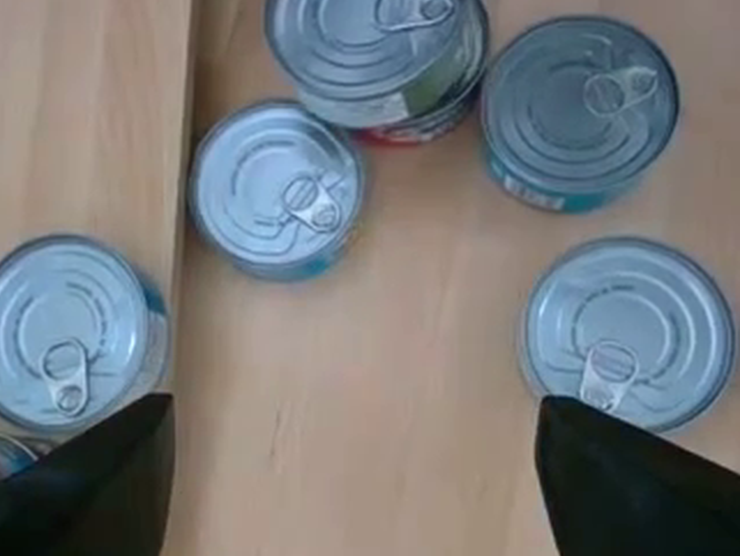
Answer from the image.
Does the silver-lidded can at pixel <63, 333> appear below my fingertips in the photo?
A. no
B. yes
A
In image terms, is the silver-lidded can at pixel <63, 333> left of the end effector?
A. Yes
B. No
A
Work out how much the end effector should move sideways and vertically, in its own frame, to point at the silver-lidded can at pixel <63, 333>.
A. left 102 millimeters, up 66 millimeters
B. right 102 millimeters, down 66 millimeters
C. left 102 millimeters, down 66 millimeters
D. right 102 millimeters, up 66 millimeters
C
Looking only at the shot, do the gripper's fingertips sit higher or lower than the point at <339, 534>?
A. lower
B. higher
B
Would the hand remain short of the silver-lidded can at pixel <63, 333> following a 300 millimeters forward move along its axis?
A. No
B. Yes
A
